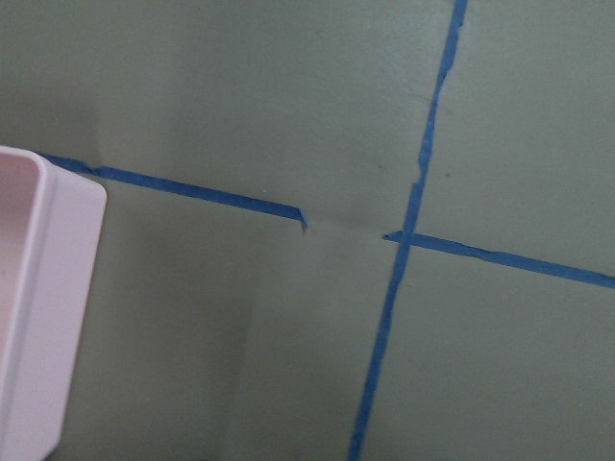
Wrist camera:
distance from camera to pixel x=405, y=298 (centimetres)	36.3
estimated depth of pixel x=572, y=228 (centimetres)	36.2
pixel x=88, y=381 depth from viewpoint (centimetres)	36.6
direct distance pixel x=150, y=413–pixel x=572, y=228 (centimetres)	37.8
estimated depth of pixel x=87, y=279 (centimetres)	36.0
viewer distance to pixel x=150, y=413 (centimetres)	36.6
